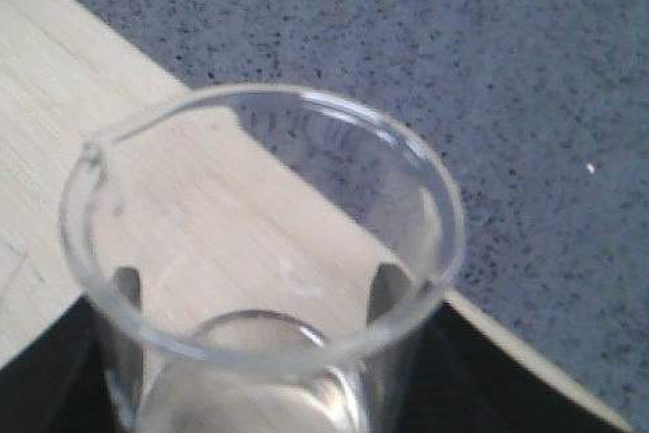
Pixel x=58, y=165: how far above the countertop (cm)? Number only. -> 1.7
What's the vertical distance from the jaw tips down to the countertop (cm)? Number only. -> 4.9
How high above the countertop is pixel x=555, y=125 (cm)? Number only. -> 0.0
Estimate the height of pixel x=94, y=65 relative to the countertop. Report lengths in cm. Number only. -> 1.8
